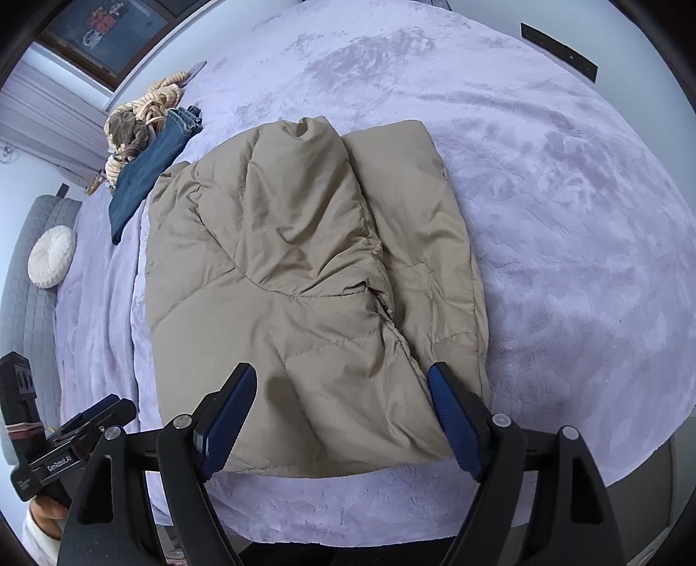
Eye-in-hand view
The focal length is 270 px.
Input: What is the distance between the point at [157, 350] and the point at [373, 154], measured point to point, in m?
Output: 0.233 m
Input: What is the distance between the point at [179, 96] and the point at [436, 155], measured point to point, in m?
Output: 1.272 m
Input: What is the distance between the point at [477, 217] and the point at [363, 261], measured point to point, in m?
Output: 0.125 m
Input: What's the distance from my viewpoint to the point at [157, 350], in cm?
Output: 18.3 cm
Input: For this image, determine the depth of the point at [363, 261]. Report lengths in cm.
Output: 15.2 cm
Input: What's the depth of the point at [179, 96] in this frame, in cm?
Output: 77.5 cm
